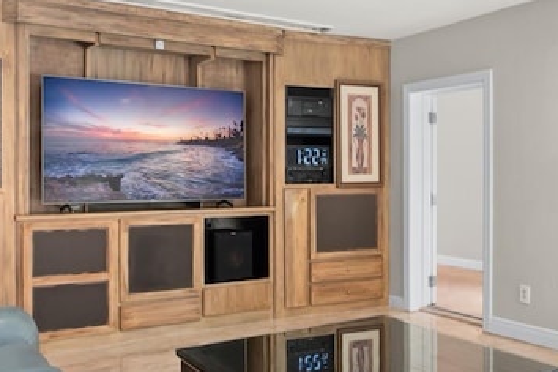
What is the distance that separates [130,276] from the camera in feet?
15.6

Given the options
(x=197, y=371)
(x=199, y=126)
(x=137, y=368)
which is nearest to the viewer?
(x=197, y=371)

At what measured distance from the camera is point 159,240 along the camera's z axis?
4872 millimetres

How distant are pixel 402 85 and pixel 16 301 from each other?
3568 millimetres

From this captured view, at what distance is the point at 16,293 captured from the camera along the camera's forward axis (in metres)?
4.42

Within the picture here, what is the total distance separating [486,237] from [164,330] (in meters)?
2.61

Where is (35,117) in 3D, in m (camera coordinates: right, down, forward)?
(-1.74, -0.50, 4.71)

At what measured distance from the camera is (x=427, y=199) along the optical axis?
5.69 meters

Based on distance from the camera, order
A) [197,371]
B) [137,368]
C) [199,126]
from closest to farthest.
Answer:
1. [197,371]
2. [137,368]
3. [199,126]

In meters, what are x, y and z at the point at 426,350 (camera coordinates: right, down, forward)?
(0.66, 0.74, 2.73)

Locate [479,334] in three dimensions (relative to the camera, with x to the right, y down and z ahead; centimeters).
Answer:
(157, 116, 470)

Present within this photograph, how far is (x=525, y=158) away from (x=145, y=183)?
2.89m

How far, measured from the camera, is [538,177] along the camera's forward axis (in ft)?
14.3

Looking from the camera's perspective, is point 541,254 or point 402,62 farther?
point 402,62

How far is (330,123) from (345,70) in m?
0.53

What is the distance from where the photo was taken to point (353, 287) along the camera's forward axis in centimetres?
569

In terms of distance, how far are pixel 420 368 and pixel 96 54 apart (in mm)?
3669

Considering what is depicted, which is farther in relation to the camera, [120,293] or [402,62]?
[402,62]

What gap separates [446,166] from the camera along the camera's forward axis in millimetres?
8243

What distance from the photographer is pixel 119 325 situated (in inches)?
186

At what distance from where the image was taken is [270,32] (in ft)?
17.3

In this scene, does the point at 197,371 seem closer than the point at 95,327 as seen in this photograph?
Yes

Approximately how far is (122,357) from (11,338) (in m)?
1.57
